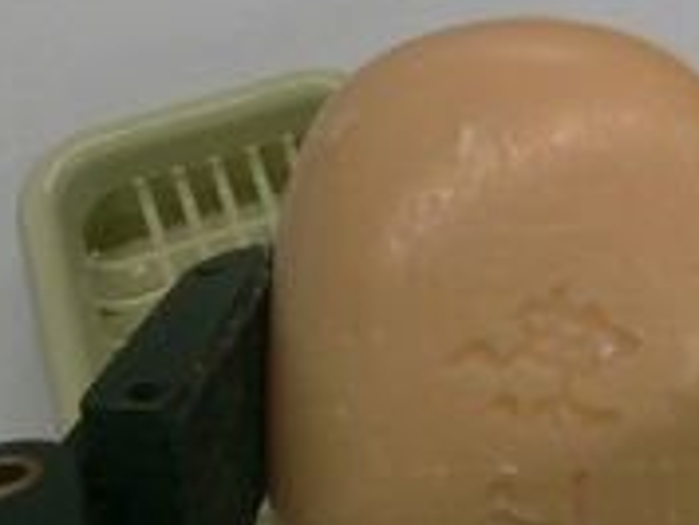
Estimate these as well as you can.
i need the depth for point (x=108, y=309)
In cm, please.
About 18.6 centimetres
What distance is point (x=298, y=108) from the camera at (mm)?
About 196 millimetres
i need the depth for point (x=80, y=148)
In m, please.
About 0.190 metres
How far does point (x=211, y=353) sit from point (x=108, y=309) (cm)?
About 11.5 centimetres
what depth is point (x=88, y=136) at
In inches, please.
About 7.5 inches
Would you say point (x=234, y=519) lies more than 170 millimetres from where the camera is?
No
